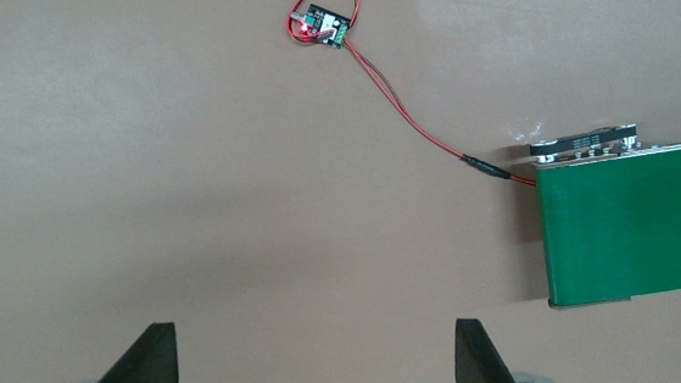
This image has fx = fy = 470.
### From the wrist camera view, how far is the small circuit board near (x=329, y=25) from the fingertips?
0.415m

